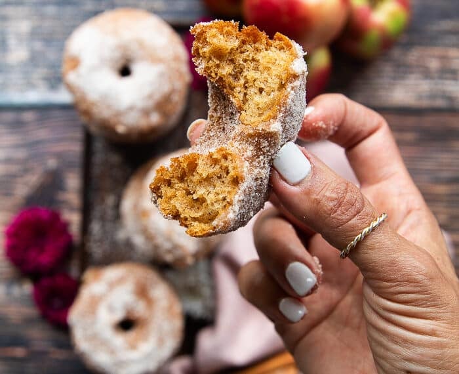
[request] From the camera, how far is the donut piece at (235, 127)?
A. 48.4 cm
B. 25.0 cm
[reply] B
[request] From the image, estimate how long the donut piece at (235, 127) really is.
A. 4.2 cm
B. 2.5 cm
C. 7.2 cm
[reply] C
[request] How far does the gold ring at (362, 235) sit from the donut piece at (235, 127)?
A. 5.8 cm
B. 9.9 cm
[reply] A
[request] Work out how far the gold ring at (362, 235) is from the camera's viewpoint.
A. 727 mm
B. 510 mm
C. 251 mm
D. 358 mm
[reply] C
